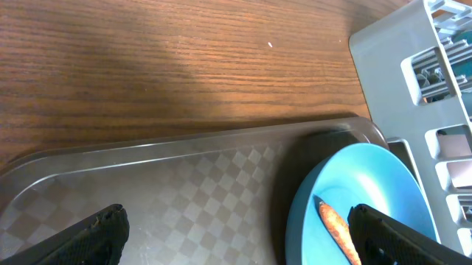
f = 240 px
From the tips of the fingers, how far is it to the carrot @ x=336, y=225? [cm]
19.0
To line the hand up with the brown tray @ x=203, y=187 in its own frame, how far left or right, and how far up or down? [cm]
left by 2.9 and down by 6.1
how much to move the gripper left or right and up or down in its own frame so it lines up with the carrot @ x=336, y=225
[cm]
right by 10.1 and down by 12.0
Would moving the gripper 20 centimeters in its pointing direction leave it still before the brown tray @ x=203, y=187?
no
